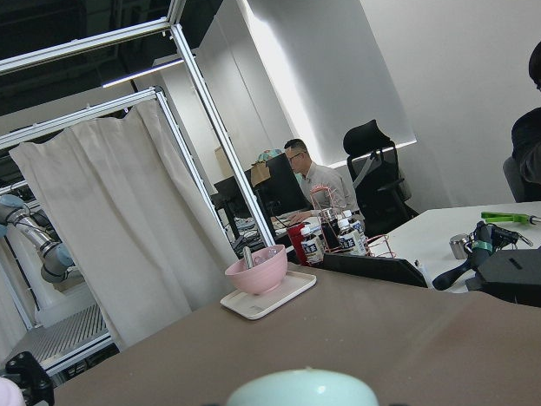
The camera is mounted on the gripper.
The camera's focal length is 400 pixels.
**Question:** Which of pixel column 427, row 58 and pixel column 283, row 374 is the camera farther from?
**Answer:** pixel column 427, row 58

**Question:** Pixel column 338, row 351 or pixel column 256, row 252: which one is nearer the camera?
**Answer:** pixel column 338, row 351

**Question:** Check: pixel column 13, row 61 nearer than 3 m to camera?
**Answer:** Yes.

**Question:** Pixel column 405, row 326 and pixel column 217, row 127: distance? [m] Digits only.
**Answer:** 0.870

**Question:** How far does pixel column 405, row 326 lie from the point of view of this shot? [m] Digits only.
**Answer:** 0.678

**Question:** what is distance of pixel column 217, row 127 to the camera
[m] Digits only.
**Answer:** 1.305

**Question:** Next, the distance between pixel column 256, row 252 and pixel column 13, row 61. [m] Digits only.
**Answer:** 0.880

